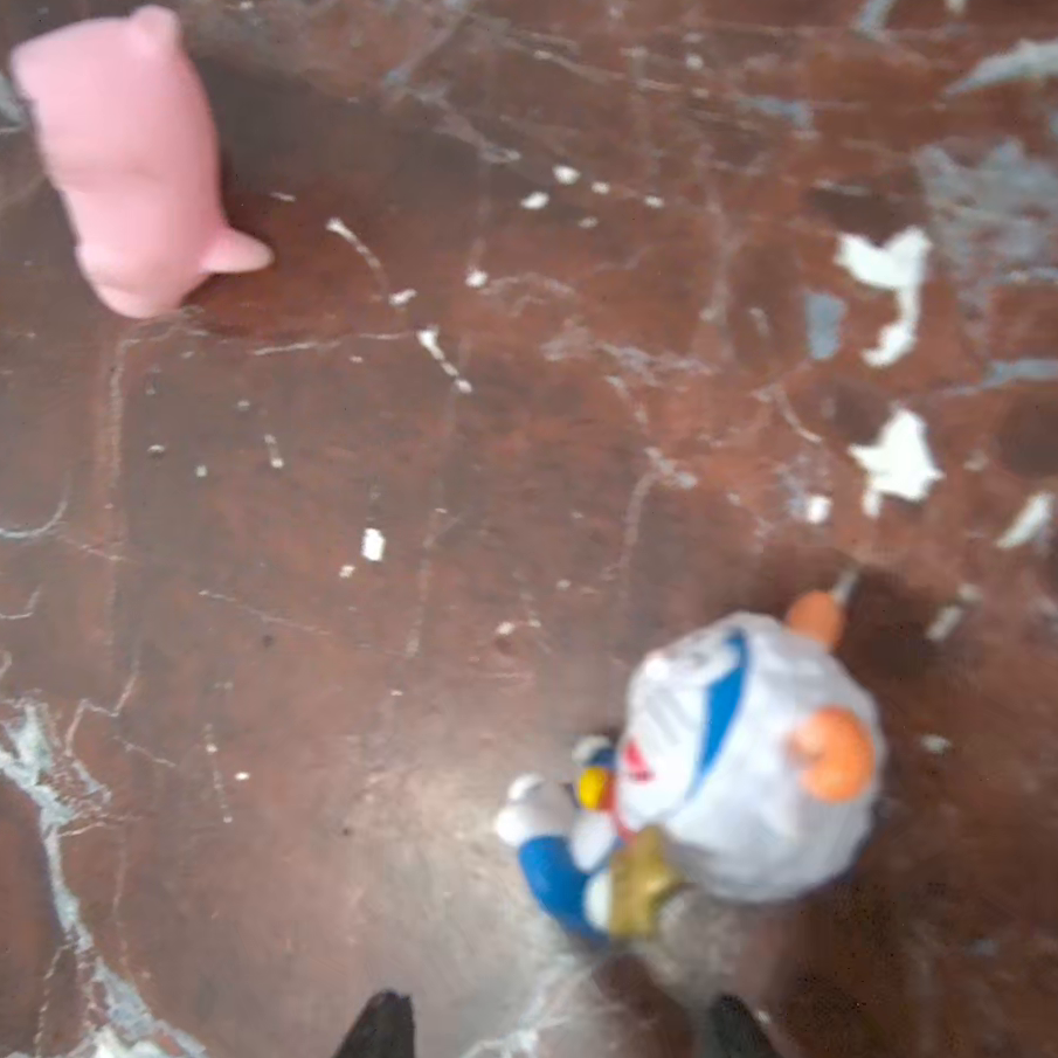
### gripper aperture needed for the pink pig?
Approximately 2.6 centimeters.

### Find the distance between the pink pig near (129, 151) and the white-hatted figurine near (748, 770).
Approximately 12.4 centimeters.

